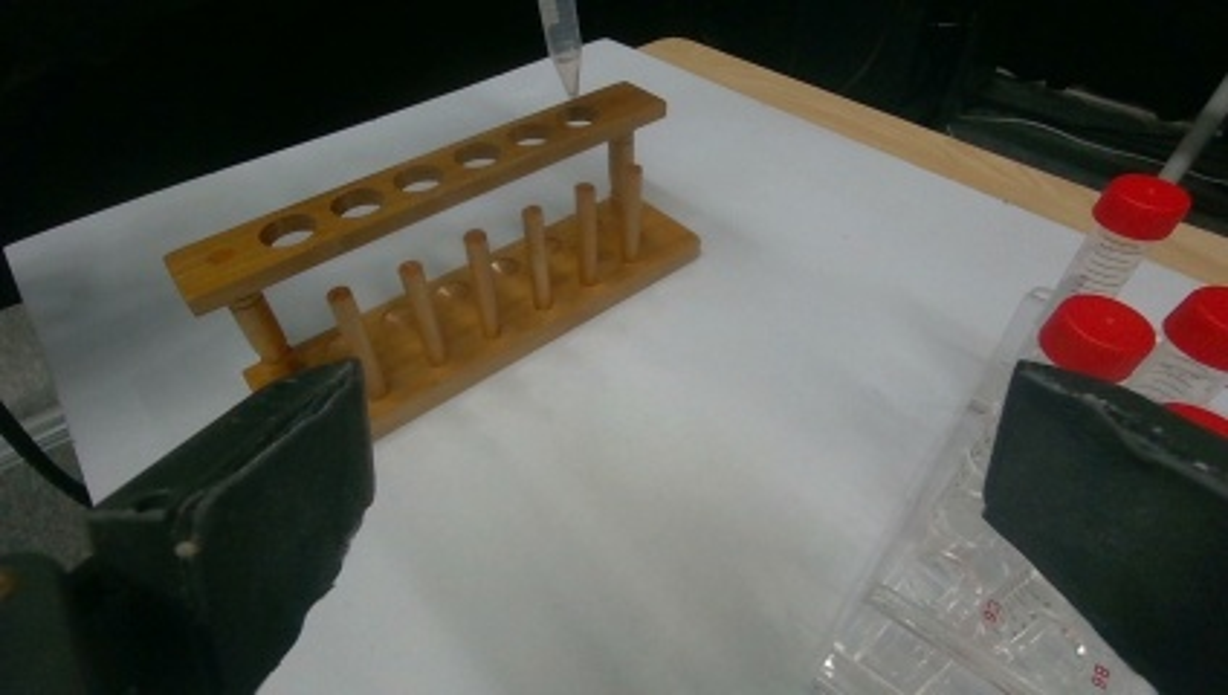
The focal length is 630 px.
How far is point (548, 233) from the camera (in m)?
0.365
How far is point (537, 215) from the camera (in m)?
0.281
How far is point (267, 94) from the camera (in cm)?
70.2
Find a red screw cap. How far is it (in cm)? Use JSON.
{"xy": [1139, 209], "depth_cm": 18.4}
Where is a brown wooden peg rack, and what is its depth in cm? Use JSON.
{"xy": [476, 317], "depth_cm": 31.9}
